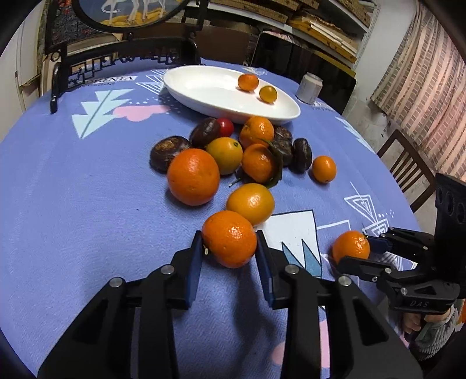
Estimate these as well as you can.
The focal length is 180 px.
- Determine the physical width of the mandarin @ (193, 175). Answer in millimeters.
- Best guess: 42mm.
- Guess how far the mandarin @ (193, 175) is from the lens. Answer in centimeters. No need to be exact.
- That's 13cm.
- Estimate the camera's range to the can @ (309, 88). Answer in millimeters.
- Depth: 422mm.
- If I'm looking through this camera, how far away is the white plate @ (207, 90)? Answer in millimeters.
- The camera is 309mm from the white plate @ (207, 90).
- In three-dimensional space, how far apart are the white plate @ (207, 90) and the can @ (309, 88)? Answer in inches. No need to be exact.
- Best guess: 12in.
